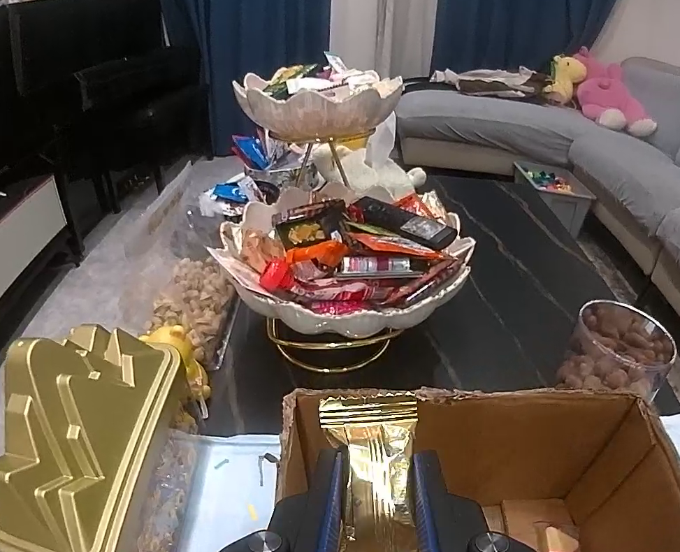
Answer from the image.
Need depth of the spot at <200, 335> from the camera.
471 mm
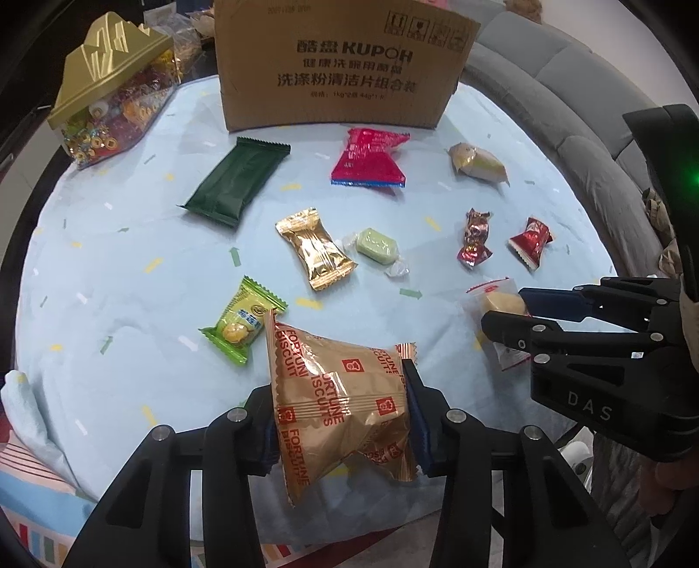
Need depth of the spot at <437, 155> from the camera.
233 mm
